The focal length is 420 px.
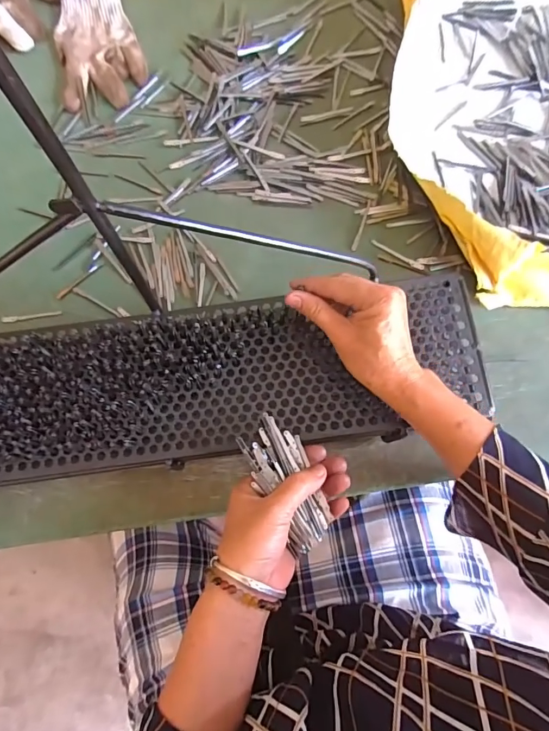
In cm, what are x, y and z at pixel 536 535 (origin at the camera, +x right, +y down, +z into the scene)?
(18.4, 12.0, 29.3)

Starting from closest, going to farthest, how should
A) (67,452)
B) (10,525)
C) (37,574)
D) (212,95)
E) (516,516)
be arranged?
(516,516) → (67,452) → (10,525) → (212,95) → (37,574)

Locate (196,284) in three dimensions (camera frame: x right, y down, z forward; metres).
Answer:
(-0.090, -0.092, 0.492)

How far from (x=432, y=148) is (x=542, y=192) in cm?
13.9

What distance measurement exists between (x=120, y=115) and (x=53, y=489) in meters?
0.47

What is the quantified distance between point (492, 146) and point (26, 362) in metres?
0.59

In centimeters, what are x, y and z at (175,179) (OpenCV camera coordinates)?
(-12.4, -22.8, 53.4)

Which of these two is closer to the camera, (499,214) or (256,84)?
(499,214)

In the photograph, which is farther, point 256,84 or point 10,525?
point 256,84

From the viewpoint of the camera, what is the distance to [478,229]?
17.32 inches

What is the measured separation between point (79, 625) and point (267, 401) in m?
0.94

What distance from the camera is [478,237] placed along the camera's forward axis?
443 mm

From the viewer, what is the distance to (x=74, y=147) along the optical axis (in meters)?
0.54

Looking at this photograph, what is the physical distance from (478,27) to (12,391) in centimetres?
72.9

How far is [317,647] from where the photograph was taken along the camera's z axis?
360 millimetres

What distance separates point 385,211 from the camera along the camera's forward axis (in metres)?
0.52

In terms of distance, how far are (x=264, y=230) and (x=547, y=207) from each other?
0.33m

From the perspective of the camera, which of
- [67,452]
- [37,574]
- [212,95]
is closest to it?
[67,452]

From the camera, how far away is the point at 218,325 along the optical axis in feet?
1.32

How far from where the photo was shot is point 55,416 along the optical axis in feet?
1.22

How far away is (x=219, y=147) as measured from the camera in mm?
544

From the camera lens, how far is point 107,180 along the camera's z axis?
1.750ft

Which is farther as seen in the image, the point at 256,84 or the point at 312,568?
the point at 256,84
